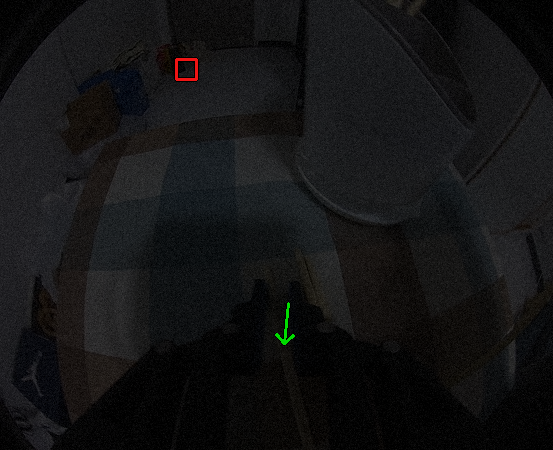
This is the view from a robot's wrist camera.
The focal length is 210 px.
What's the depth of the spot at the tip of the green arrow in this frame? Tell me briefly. Around 11.2 cm.
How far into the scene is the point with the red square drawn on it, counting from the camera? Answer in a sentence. Its depth is about 120.1 cm.
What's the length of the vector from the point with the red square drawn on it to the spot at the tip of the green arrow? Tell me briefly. Roughly 191.0 cm in a straight line.
